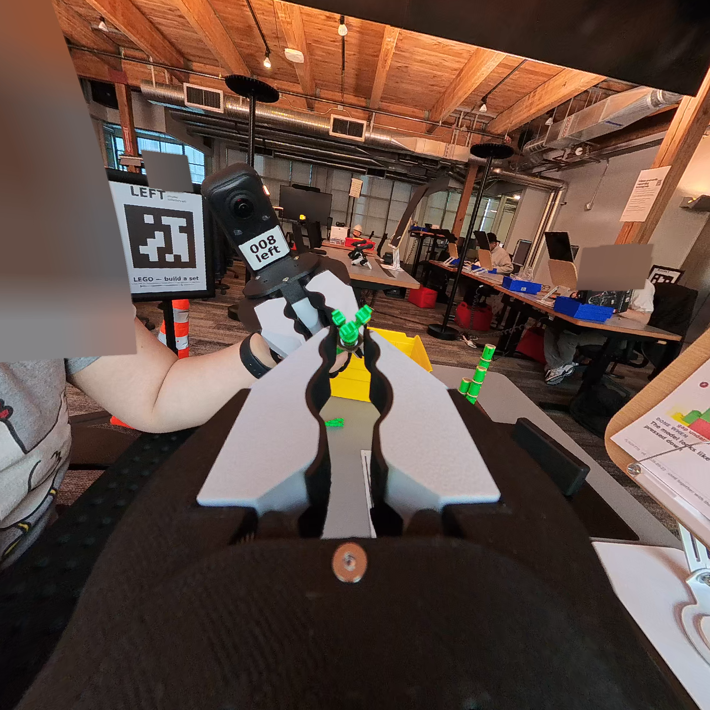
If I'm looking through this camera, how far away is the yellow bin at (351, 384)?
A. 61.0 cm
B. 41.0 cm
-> A.
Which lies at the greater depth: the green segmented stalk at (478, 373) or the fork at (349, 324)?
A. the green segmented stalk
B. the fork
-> A.
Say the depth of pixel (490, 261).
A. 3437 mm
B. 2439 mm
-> A.
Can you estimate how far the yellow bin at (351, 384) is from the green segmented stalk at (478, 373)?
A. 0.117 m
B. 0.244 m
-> B.
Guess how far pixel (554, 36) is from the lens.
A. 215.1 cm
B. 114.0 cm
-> A.
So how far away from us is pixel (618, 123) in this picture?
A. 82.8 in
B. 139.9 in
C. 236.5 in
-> B.
